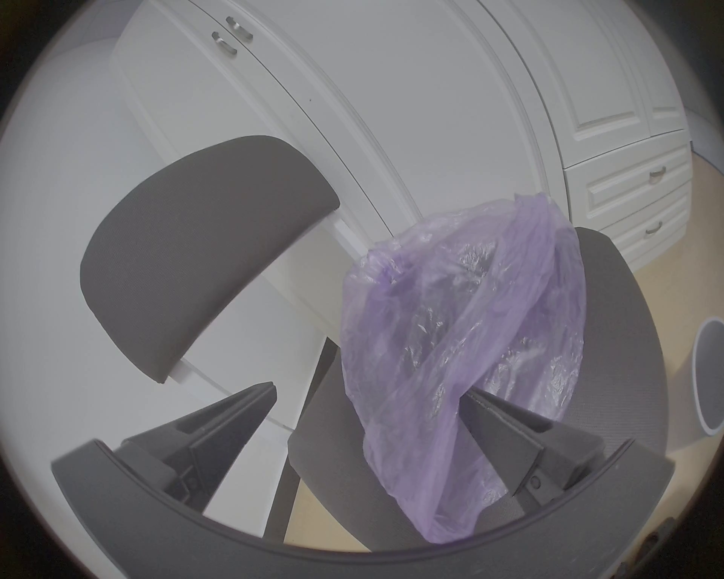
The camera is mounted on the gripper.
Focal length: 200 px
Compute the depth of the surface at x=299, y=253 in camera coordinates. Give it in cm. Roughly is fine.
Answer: That's 47 centimetres.
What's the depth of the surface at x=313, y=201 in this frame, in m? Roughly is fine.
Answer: Roughly 0.29 metres from the viewpoint.
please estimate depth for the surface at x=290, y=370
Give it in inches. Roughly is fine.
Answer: Estimated at 29 inches.
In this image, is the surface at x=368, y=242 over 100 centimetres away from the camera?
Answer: no
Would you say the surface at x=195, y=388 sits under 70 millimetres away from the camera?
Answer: no
